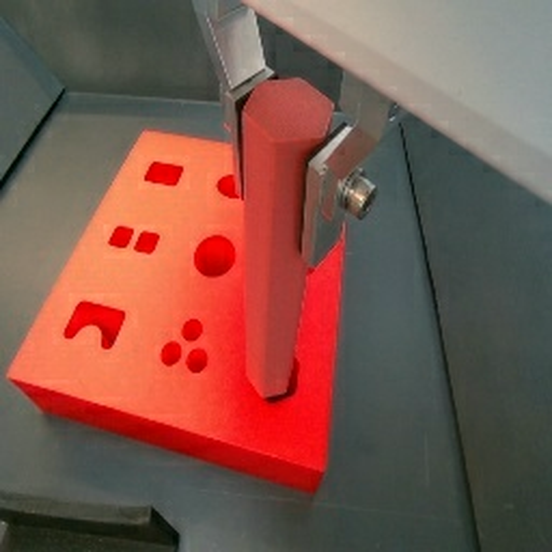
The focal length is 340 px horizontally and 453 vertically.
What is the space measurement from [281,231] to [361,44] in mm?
74

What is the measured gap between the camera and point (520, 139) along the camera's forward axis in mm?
60

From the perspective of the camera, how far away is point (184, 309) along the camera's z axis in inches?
10.41

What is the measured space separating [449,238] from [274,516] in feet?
0.84

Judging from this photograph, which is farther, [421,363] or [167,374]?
[421,363]

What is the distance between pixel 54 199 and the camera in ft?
1.28

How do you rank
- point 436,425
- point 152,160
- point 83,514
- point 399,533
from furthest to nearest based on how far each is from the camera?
point 152,160 > point 436,425 > point 399,533 > point 83,514

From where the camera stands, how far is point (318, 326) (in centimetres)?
25.9

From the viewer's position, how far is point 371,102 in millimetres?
95

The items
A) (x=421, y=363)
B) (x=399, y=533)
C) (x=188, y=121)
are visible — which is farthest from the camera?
(x=188, y=121)

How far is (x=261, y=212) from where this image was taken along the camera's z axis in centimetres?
13.7

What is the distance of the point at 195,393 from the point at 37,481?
13.6 centimetres

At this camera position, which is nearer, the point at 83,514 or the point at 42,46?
the point at 83,514

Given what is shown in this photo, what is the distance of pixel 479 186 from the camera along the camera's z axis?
0.33 meters

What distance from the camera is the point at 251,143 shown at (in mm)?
123

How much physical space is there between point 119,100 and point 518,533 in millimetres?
565

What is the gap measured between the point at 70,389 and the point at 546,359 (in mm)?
337

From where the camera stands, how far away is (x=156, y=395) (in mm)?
232

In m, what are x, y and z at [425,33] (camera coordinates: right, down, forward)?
(0.030, -0.035, 0.064)

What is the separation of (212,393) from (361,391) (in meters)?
0.13

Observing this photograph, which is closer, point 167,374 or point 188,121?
point 167,374

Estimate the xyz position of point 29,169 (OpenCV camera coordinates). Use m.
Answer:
(-0.299, -0.100, 0.414)

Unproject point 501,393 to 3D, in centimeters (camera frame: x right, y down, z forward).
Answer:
(17.5, 6.7, 25.2)
